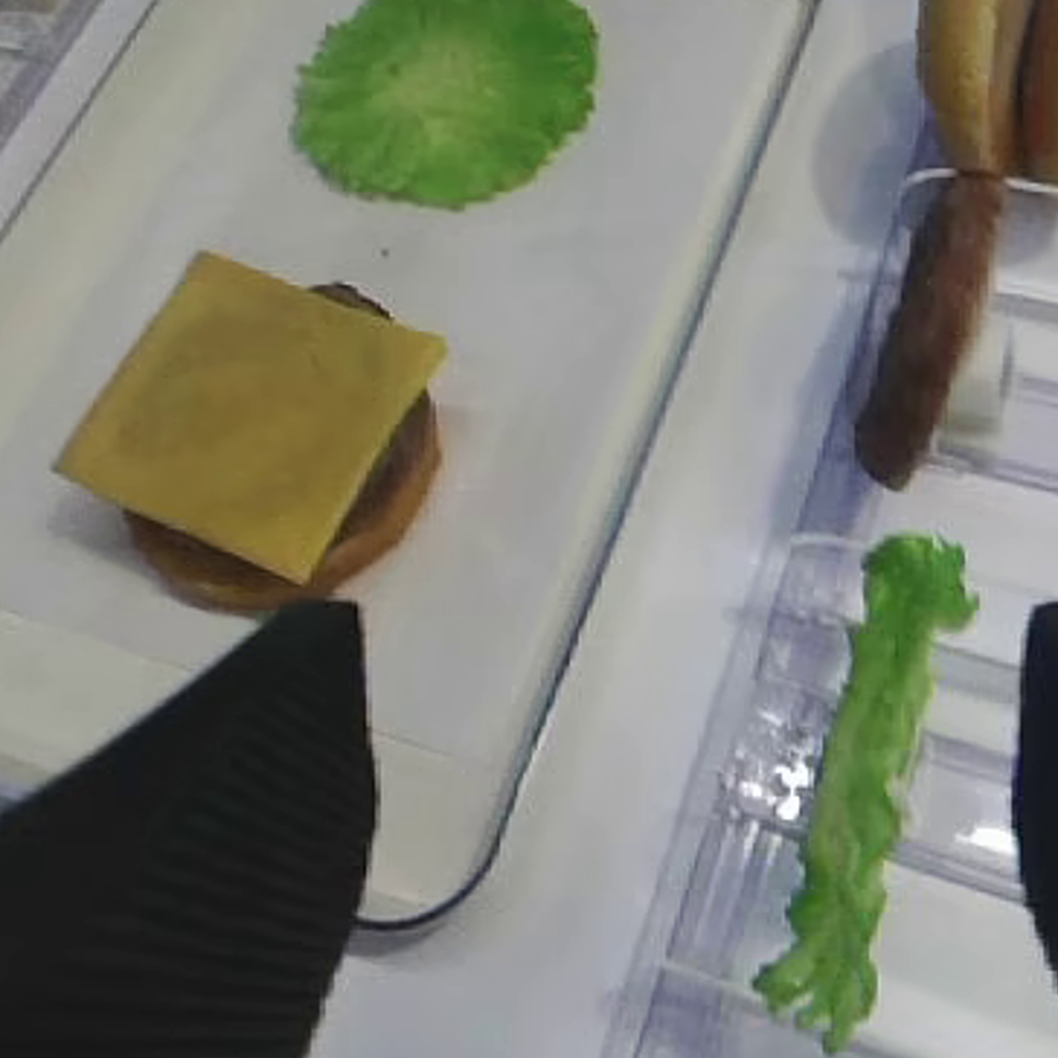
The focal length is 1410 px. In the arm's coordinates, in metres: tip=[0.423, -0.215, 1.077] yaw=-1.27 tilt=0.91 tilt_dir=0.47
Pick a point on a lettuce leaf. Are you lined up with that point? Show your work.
Lettuce leaf: at (824, 978)
Going straight down, the gripper lands at: (923, 1004)
Offset right in the image ≈ -0.017 m
Offset up in the image ≈ 0.000 m
Image right, in the arm's axes = (cos(yaw), sin(yaw)) = (cos(-1.27), sin(-1.27)) = (0.296, -0.955)
Image up, in the arm's axes = (-sin(yaw), cos(yaw)) = (0.955, 0.296)
Move = offset right × image right + offset up × image up = -0.017 × (0.296, -0.955) + 0.000 × (0.955, 0.296) = (-0.005, 0.016) m
Target = tip + move = (0.423, -0.215) + (-0.005, 0.016) = (0.418, -0.199) m
Length of the move = √((-0.005)² + 0.016²) = 0.017 m
Lined up (within 0.02 m)? 0.017 < 0.02, so yes
